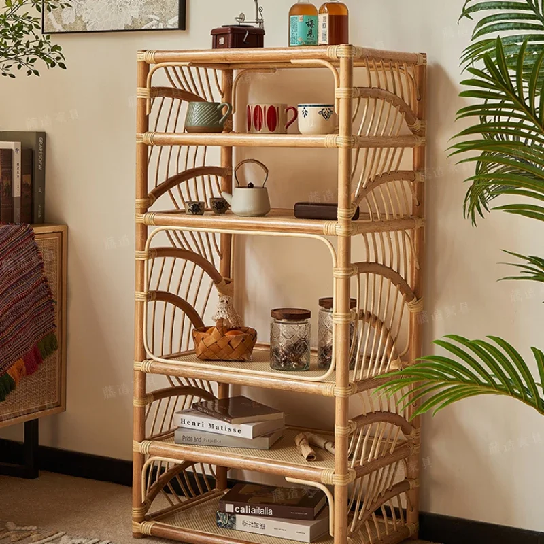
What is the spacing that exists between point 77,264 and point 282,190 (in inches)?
32.5

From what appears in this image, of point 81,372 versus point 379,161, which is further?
point 81,372

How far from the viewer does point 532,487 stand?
2494 mm

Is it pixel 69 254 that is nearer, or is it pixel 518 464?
pixel 518 464

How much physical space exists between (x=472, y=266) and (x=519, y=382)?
88 cm

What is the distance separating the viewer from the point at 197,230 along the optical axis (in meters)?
2.41

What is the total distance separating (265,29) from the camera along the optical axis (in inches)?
108

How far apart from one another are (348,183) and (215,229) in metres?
0.40

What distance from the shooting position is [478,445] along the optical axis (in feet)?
8.39

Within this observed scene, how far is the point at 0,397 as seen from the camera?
9.14 feet

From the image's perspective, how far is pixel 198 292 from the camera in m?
2.86

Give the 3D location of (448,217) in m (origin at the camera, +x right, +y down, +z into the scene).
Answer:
(0.49, -0.15, 2.53)

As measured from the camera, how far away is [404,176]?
8.05 ft

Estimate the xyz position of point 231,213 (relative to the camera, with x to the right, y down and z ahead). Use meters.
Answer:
(-0.11, -0.17, 2.56)

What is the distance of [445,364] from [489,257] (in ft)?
2.91

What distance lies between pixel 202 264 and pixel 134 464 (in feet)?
2.01

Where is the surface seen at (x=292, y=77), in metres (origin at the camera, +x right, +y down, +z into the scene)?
(0.06, -0.58, 2.70)

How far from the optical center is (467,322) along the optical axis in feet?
8.32

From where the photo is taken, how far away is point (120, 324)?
3.07 metres

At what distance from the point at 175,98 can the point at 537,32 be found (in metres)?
1.15

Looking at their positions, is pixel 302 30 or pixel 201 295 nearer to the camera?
pixel 302 30
